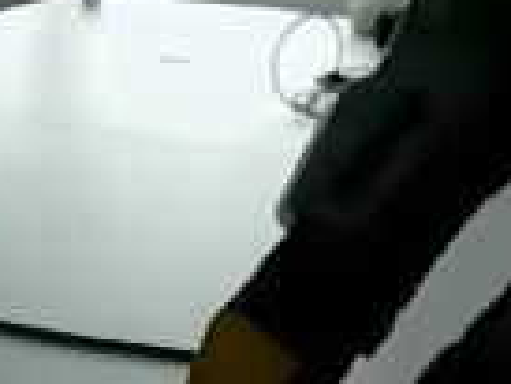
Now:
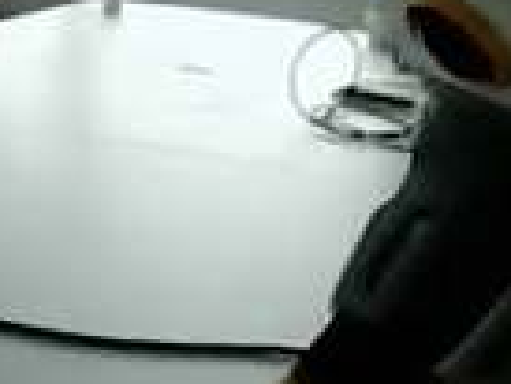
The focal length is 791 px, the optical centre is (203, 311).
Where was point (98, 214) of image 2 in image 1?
[82, 206]
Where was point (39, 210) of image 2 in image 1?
[22, 204]
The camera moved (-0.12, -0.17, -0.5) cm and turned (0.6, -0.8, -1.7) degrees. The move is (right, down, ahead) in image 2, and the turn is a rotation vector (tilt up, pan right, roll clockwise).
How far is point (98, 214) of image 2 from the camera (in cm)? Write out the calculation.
Same point in image 1: (82, 206)
Lens distortion: small
With the camera's turn undone = (82, 206) rotated by (-0.6, 0.8, 1.7) degrees = (96, 211)
Parallax in y = 211 - 214 = -3 px, too small to triangulate
Depth by eye ~ 72.4 cm
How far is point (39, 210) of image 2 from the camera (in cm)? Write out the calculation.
Same point in image 1: (22, 204)
Lens distortion: small
With the camera's turn undone = (22, 204) rotated by (-0.6, 0.8, 1.7) degrees = (37, 208)
Parallax in x = 37 - 39 = -2 px, too small to triangulate
Depth by eye ~ 72.2 cm
